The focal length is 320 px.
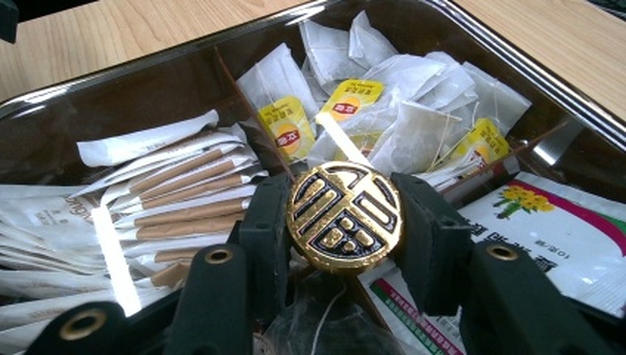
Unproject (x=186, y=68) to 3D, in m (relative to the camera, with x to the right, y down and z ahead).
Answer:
(-0.065, -0.056, 0.166)

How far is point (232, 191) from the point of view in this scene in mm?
137

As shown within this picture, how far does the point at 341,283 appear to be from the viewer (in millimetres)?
110

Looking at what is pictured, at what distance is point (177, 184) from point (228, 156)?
0.084 feet

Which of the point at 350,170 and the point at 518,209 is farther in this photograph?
the point at 518,209

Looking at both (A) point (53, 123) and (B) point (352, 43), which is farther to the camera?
(B) point (352, 43)

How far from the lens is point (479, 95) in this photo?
0.16m

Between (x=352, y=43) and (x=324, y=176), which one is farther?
(x=352, y=43)

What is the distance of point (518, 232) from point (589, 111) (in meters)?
0.06

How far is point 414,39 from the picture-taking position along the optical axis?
195 mm

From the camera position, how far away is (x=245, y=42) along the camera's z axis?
6.77 inches

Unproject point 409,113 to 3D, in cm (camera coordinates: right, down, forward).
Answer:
(4.4, -2.9, 14.4)

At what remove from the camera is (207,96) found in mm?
185

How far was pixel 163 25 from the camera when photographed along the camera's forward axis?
0.27 meters

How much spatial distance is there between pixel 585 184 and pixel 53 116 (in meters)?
0.25

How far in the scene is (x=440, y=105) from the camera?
0.504 ft

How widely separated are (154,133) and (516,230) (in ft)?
0.54

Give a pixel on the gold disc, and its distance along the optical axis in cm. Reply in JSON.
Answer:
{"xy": [343, 219], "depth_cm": 7.9}
